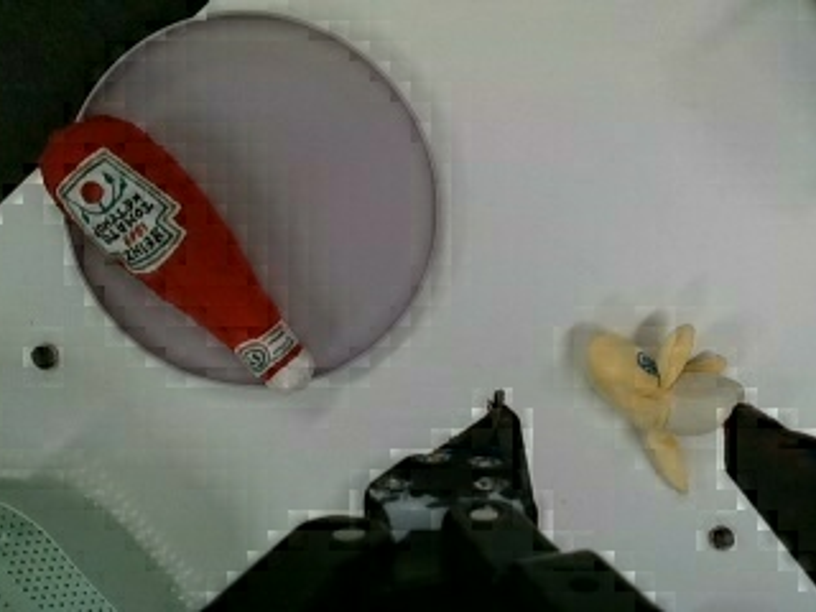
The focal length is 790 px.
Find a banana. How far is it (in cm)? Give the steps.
Location: (654, 383)
Endpoints: (621, 417), (707, 353)
Apparent size = √((707 - 621)² + (417 - 353)²) = 107 px
Actual size ≈ 7.3 cm
Distance = focal length × actual size / apparent size = 790 × 7.3 / 107 = 53.9 cm
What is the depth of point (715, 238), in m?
0.536
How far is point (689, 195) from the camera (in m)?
0.536
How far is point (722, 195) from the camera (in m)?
0.537
